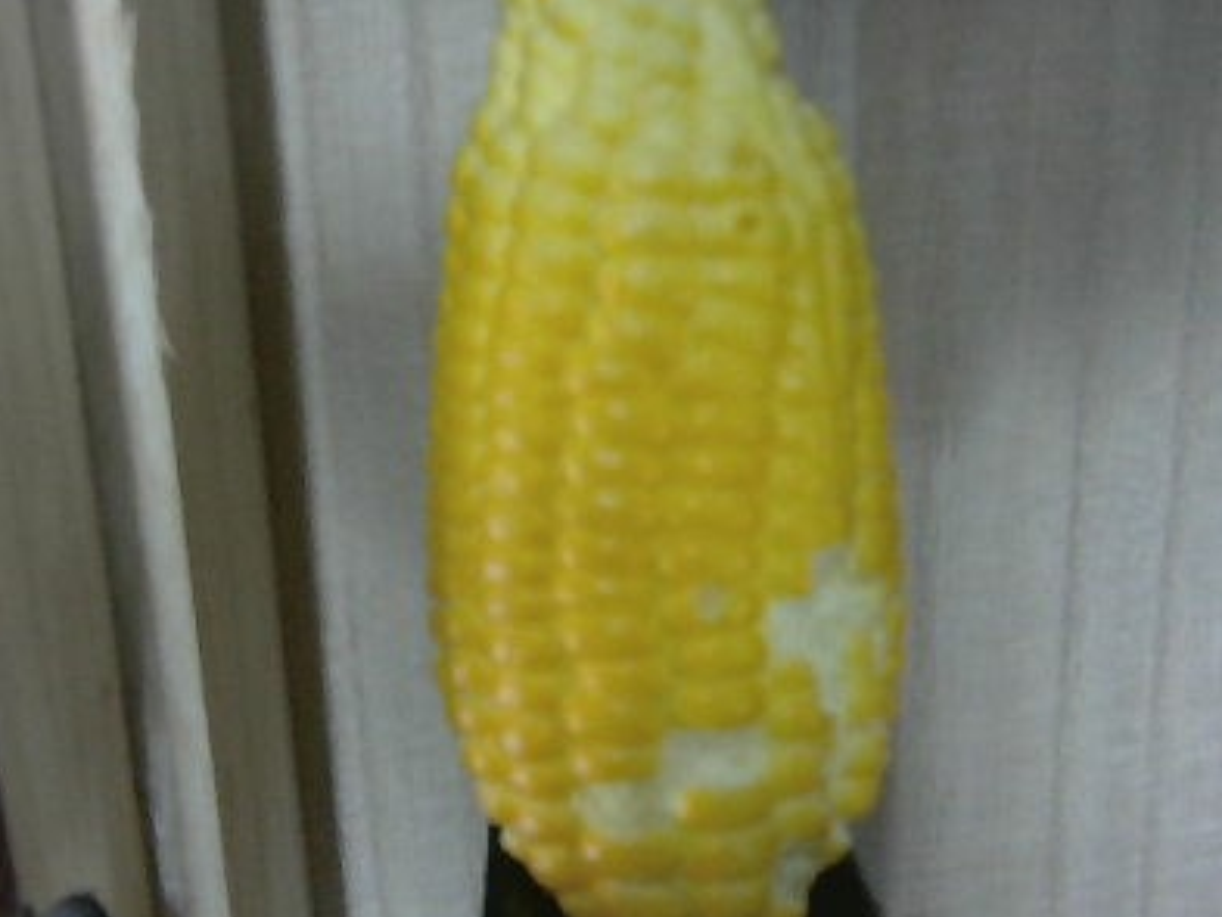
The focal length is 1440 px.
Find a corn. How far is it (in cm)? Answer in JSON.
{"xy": [666, 486], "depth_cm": 12.4}
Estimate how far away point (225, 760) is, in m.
0.17
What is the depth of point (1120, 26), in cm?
17.1
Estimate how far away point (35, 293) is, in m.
0.13
